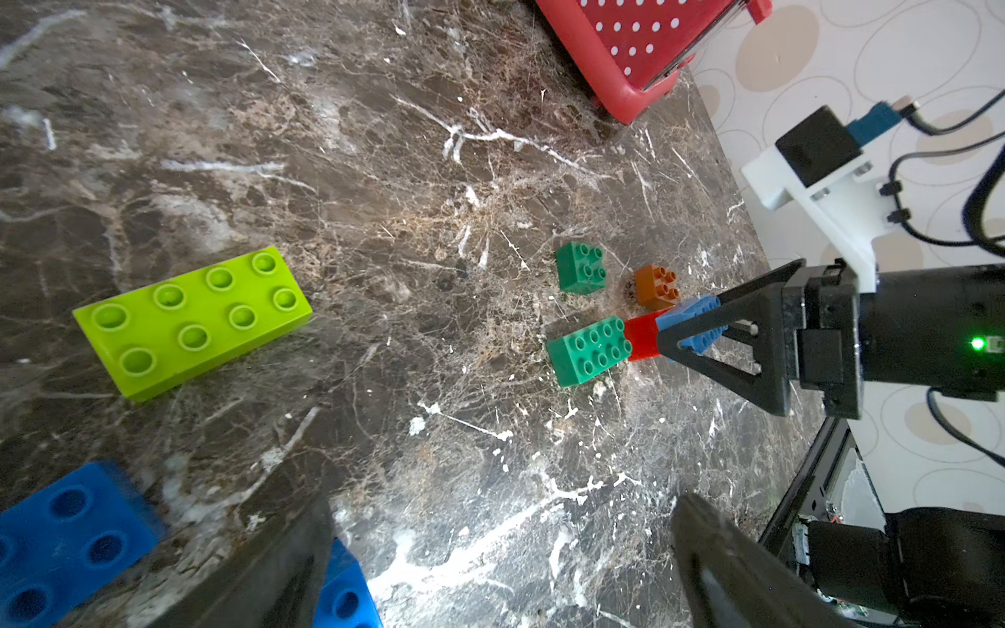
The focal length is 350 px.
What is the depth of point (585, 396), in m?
0.26
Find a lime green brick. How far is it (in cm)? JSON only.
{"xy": [169, 330], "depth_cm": 12.5}
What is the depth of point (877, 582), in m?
0.30
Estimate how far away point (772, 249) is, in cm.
59.7
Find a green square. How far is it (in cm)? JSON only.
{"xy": [577, 258], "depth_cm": 26.5}
